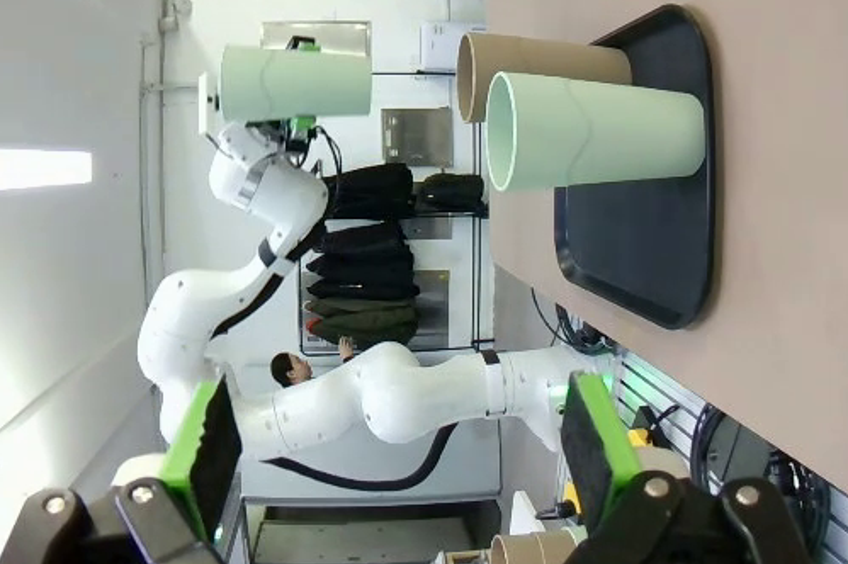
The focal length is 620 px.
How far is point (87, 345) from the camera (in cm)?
318.7
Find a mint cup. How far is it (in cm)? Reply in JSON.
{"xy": [559, 131], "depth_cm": 39.8}
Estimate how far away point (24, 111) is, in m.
2.597
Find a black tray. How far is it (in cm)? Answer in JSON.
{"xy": [631, 240], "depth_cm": 55.5}
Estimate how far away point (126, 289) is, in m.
3.850
